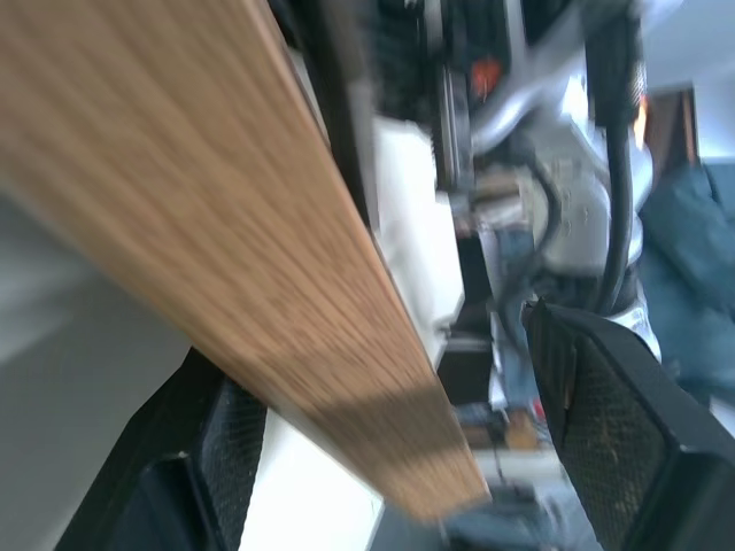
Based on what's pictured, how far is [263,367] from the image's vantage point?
6.4 centimetres

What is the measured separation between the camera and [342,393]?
0.072 metres

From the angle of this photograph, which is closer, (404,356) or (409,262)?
(404,356)

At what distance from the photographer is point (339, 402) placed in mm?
73

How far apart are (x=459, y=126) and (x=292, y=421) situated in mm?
111

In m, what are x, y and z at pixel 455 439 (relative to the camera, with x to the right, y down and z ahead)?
(0.018, 0.033, 0.091)

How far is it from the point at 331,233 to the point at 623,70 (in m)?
0.117

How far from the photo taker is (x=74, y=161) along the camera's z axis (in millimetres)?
47

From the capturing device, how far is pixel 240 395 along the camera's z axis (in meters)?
0.071

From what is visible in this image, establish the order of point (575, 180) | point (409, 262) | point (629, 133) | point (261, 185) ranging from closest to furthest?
1. point (261, 185)
2. point (629, 133)
3. point (575, 180)
4. point (409, 262)

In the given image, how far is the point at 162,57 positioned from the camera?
0.147ft

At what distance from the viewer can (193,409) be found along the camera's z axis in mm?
63

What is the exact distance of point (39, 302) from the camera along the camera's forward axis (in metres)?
0.075

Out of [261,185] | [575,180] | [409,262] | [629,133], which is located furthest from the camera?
[409,262]

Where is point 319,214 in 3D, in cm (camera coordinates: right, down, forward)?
(-0.6, -0.8, 5.6)

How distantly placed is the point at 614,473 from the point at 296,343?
50mm

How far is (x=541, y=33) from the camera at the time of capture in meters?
0.135

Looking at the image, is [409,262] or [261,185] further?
[409,262]

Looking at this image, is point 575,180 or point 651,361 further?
point 575,180

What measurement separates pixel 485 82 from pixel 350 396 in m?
0.121

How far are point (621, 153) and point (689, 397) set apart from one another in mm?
111

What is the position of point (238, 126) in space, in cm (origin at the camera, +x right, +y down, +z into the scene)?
(-1.4, -1.6, 4.9)
